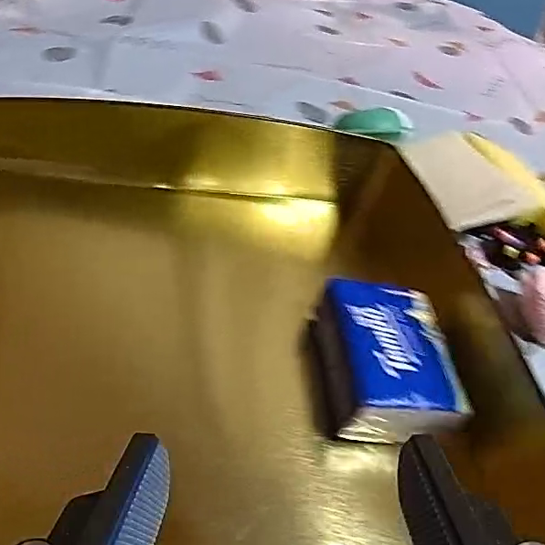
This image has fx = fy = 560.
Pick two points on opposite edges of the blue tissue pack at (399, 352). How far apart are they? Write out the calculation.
Physical span ≈ 5.7 cm
Edges: (322, 368), (445, 344)
Span in pixels = √((445 − 322)² + (368 − 344)²) = 125 px
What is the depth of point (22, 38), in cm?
43.2
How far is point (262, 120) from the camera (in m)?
0.31
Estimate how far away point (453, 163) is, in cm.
38.8
